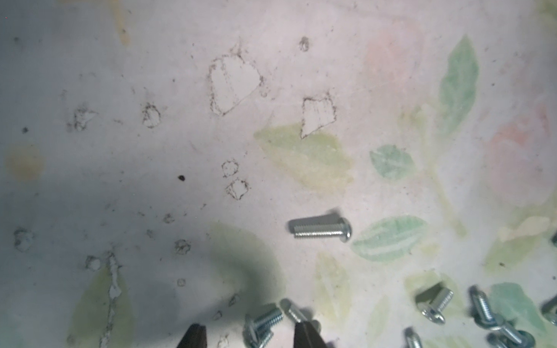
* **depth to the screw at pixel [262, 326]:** 4 in
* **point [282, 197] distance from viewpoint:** 4 in
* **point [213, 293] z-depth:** 4 in
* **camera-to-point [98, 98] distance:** 3 in
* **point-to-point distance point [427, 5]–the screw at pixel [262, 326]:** 6 in
